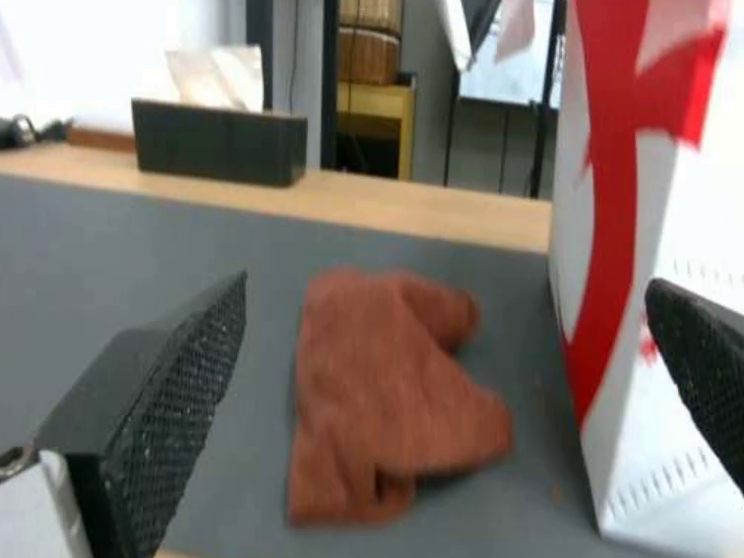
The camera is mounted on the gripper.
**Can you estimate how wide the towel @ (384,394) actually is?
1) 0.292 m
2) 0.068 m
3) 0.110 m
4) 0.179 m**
3)

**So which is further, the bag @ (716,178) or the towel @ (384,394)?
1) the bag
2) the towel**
2)

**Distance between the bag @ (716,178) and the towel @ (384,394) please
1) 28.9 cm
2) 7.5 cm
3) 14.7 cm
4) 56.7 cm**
3)

